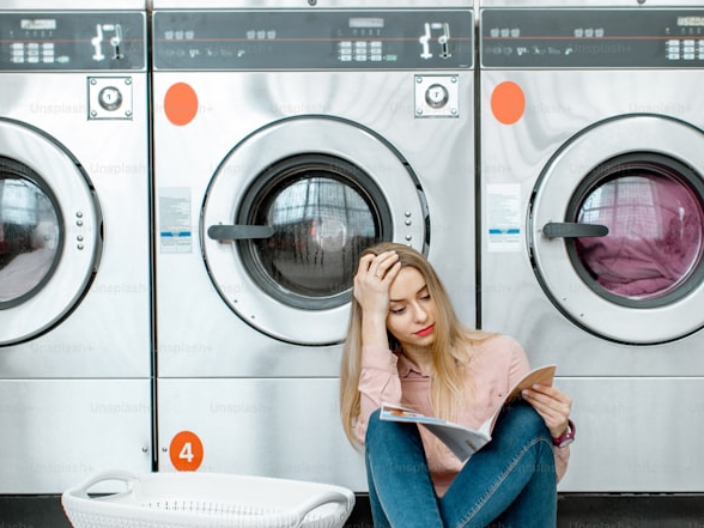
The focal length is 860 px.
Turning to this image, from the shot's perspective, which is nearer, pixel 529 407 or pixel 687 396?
pixel 529 407

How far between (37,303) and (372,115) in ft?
3.20

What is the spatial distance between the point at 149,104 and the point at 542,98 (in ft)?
3.32

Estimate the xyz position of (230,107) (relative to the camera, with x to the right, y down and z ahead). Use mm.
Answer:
(-308, -400, 2259)

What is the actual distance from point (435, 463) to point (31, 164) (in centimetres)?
127

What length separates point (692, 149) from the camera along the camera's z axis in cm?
214

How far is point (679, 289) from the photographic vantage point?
2.17m

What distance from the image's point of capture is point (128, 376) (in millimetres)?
2249

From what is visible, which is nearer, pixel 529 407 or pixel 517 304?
pixel 529 407

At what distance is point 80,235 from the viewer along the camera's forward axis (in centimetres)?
225

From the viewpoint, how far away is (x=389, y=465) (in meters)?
1.64

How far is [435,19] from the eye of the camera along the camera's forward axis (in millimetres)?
2240

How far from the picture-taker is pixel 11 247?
7.57ft

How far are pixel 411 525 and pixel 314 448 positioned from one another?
2.22 feet

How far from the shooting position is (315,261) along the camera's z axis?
7.37 ft

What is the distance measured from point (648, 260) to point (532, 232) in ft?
1.05

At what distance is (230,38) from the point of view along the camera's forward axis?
89.6 inches

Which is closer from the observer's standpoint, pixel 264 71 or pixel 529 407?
pixel 529 407

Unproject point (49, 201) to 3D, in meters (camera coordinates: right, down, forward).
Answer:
(-0.78, -0.16, 2.30)

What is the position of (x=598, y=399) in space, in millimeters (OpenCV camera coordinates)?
(635, 349, 2159)

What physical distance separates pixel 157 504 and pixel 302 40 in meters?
1.22
